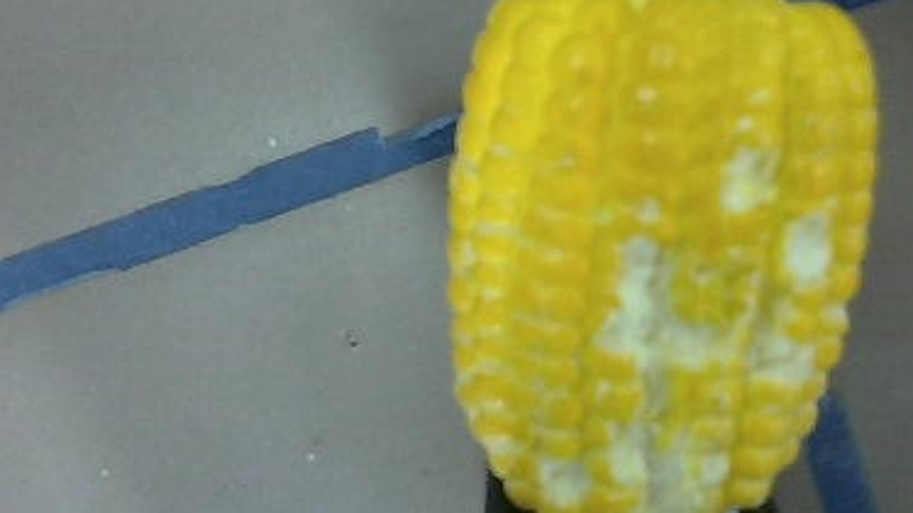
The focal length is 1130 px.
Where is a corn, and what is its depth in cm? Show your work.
Pixel: (662, 172)
Opposite edges: (450, 297), (836, 359)
Apparent size = sqrt((836 - 450)^2 + (359 - 297)^2) = 391 px
True size: about 4.5 cm
Depth = focal length * true size / apparent size = 1130 * 4.5 / 391 = 13.0 cm
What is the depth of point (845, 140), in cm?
12.5
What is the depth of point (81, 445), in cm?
22.8
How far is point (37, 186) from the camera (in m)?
0.218
